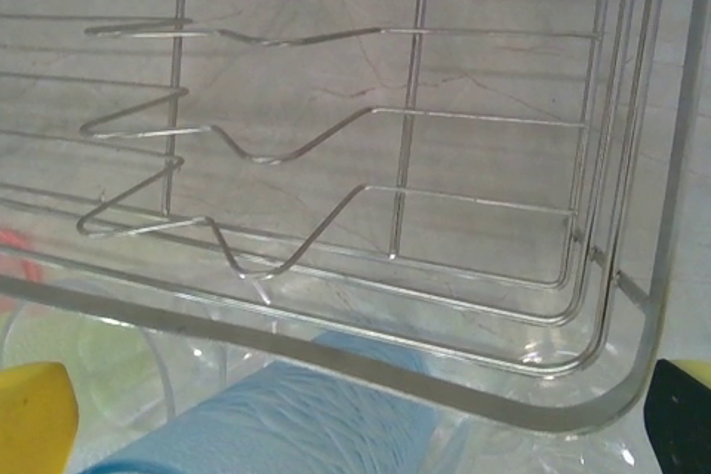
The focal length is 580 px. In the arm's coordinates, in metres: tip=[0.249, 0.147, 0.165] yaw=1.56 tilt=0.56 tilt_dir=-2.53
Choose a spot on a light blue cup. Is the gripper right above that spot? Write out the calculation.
Light blue cup: pixel (296, 445)
Spot straight below the gripper: (489, 251)
Error right in the image ~ -0.037 m
Error up in the image ~ -0.038 m
Image right, in the arm's axes = (cos(yaw), sin(yaw)) = (cos(1.56), sin(1.56)) = (0.011, 1.000)
Image up, in the arm's axes = (-sin(yaw), cos(yaw)) = (-1.000, 0.011)
Move = error right * image right + error up * image up = -0.037 * (0.011, 1.000) + (-0.038) * (-1.000, 0.011) = (0.038, -0.037) m
New position = tip + move = (0.249, 0.147) + (0.038, -0.037) = (0.287, 0.110) m
Length of the move = sqrt(0.038**2 + (-0.037)**2) = 0.053 m
Lined up (within 0.02 m)? 0.053 >= 0.02, so no
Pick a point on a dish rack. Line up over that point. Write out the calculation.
Dish rack: pixel (294, 77)
Spot straight below the gripper: (489, 251)
Error right in the image ~ -0.087 m
Error up in the image ~ 0.076 m
Image right, in the arm's axes = (cos(yaw), sin(yaw)) = (cos(1.56), sin(1.56)) = (0.011, 1.000)
Image up, in the arm's axes = (-sin(yaw), cos(yaw)) = (-1.000, 0.011)
Move = error right * image right + error up * image up = -0.087 * (0.011, 1.000) + 0.076 * (-1.000, 0.011) = (-0.077, -0.086) m
New position = tip + move = (0.249, 0.147) + (-0.077, -0.086) = (0.172, 0.061) m
Length of the move = sqrt((-0.077)**2 + (-0.086)**2) = 0.115 m
Lined up to begin with (within 0.02 m)? 0.115 >= 0.02, so no
